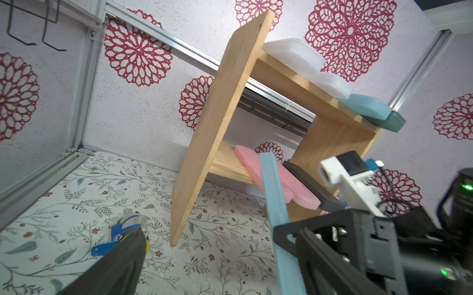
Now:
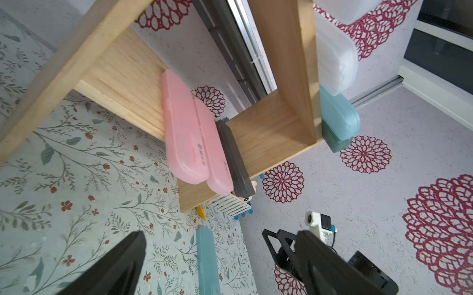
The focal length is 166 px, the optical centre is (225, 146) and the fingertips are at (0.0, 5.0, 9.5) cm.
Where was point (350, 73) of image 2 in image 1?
[343, 85]
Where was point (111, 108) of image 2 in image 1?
[224, 176]
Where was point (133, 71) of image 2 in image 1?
[222, 154]
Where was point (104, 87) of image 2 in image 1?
[218, 166]
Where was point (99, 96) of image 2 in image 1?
[218, 170]
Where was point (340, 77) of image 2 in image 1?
[339, 90]
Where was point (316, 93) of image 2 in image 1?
[338, 103]
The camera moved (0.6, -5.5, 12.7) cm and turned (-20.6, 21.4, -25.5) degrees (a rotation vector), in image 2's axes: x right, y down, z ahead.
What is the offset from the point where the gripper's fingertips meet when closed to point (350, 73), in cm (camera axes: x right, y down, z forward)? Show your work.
Same point in image 1: (343, 85)
Lens distortion: small, but non-square pixels can throw off triangulation
Depth by eye ~ 18.3 cm
Right of the camera ~ 14.0 cm
Down from the camera ~ -7.6 cm
Offset = (right, down, depth) - fingertips = (14.0, -7.6, 18.3) - (0.0, 5.0, 9.5) = (14.0, -12.6, 8.8) cm
Is that point where the fingertips would close? no
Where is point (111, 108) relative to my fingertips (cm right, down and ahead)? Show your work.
Same point in image 1: (224, 176)
Lens distortion: small
Without the rotation = (224, 176) rotated by (20.6, -21.4, 25.5) degrees = (160, 98)
Parallax in x = 160 - 111 = 49 px
Pixels from centre = 160 - 225 = -65 px
Depth = (focal length * move right - pixels from centre * move ahead) / parallax = (166 * 0.6 - (-65) * 12.7) / 49 = (99.6 - (-825.5)) / 49 = 925.1 / 49 = 18.9 cm
Right of the camera ~ -12.9 cm
Down from the camera ~ -4.0 cm
Offset = (right, down, depth) - fingertips = (-12.9, -4.0, 18.9) - (0.0, 5.0, 9.5) = (-12.9, -9.0, 9.4) cm
Is that point where the fingertips would close? no
